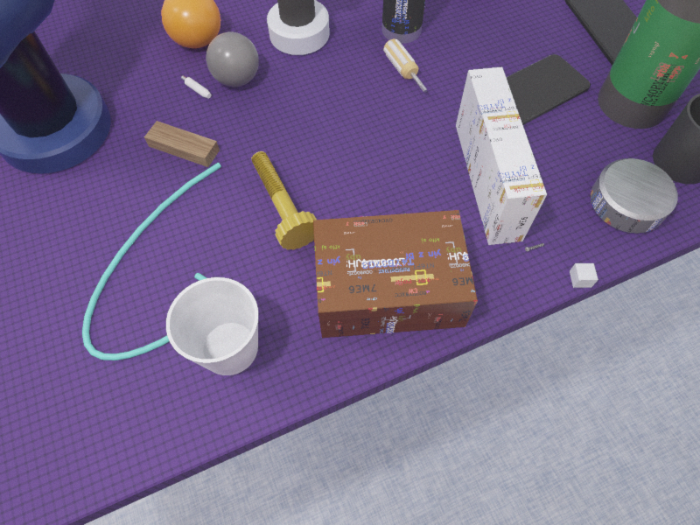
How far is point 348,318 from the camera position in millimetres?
529

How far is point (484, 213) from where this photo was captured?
2.048 feet

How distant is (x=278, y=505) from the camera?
52.56 inches

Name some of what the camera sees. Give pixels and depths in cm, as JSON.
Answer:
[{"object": "bolt", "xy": [293, 221], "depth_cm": 58.3}, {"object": "plug", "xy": [196, 87], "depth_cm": 72.8}]

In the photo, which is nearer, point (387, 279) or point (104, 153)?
point (387, 279)

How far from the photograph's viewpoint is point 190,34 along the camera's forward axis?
2.398ft

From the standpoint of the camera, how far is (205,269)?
610 millimetres

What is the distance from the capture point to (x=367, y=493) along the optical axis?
1.345 meters

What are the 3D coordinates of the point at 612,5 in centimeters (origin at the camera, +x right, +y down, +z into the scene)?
(37.9, -37.0, 79.9)

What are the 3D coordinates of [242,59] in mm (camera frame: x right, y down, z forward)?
(-134, -253, 692)

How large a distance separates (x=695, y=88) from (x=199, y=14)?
2.161 ft

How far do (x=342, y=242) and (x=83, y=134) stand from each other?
0.355 m

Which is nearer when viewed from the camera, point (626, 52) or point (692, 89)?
point (626, 52)

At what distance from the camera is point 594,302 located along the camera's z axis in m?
1.580

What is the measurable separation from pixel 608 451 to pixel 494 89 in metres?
1.132

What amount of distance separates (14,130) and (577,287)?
66.9 cm

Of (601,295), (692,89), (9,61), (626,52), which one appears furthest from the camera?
(601,295)

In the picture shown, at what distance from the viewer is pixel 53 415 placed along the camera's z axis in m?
0.536
